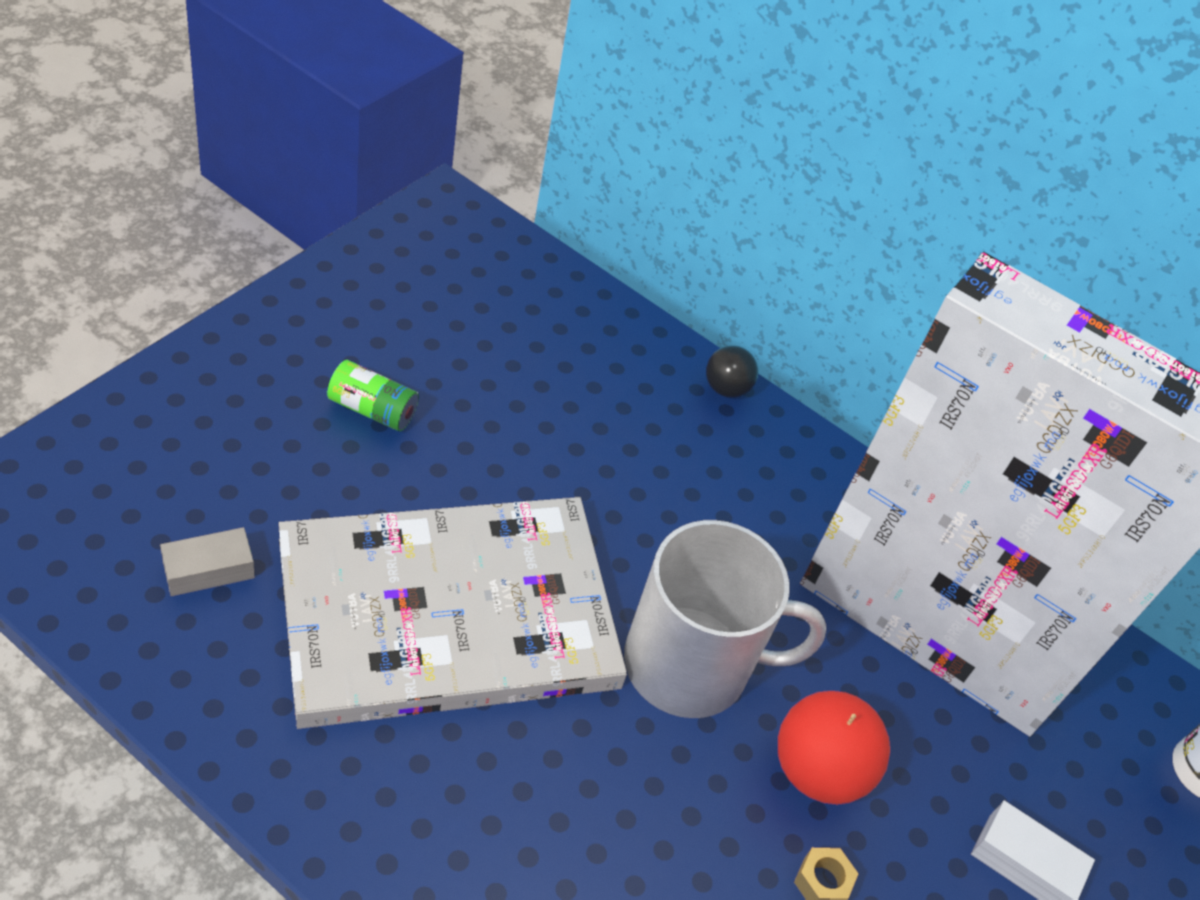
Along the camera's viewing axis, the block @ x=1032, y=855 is 84.8 cm out.
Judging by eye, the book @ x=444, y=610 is 89.3 cm from the camera.
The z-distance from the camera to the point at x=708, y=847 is 84.0 cm.
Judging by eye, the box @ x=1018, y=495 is 80.7 cm from the camera.
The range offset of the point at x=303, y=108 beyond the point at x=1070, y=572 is 136.5 cm.
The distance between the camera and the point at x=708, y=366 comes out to 107.2 cm.
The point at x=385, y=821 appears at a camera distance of 81.6 cm.
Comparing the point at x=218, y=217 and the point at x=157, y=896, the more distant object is the point at x=218, y=217.
